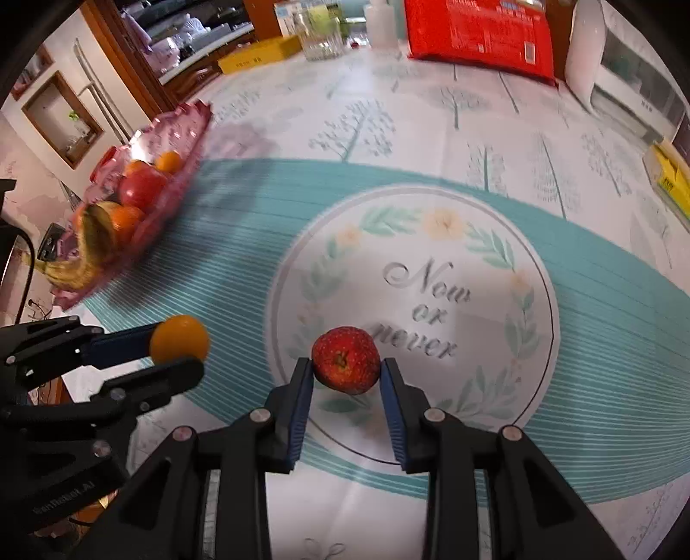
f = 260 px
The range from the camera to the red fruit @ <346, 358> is 109 mm.
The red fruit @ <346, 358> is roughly 30 mm across.
